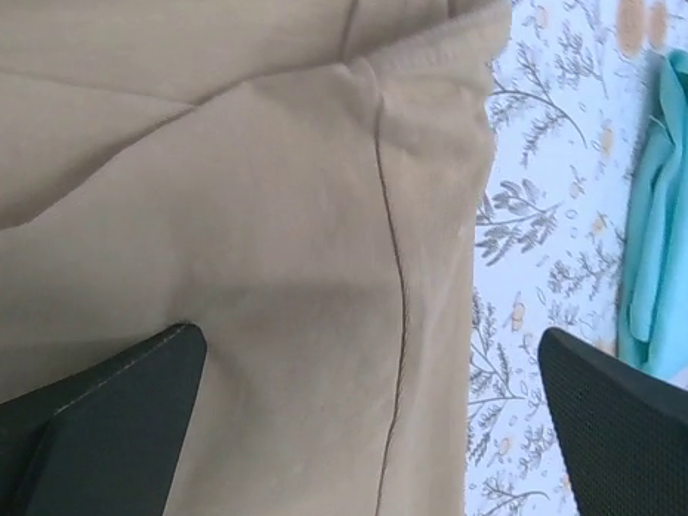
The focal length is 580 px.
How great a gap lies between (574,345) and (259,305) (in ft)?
0.258

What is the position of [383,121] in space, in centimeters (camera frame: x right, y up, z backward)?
(1.2, 4.0, -17.0)

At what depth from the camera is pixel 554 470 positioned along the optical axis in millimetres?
327

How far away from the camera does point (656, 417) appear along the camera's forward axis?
0.084 meters

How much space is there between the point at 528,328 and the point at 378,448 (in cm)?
12.2

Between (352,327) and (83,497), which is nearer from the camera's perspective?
(83,497)

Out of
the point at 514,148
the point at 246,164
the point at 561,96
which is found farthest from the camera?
the point at 561,96

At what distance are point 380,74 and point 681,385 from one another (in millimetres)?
458

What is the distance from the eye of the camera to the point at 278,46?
0.155m

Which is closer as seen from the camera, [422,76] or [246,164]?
[246,164]

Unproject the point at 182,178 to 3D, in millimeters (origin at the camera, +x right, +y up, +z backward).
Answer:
(-37, 18, -135)

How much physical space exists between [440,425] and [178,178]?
0.459 feet

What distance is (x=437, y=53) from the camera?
177mm

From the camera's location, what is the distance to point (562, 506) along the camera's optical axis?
1.132 feet

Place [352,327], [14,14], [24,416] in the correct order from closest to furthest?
[24,416] → [14,14] → [352,327]

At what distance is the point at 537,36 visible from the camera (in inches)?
9.61

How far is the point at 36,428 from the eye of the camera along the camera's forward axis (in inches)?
3.20

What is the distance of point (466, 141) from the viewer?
0.200 meters

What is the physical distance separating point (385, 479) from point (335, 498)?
2.4 centimetres

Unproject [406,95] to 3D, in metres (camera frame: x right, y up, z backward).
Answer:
(0.019, 0.049, -0.174)

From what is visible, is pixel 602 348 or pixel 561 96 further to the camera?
pixel 602 348

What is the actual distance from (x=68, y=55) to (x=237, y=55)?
0.133 feet

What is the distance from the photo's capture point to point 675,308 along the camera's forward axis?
0.346m
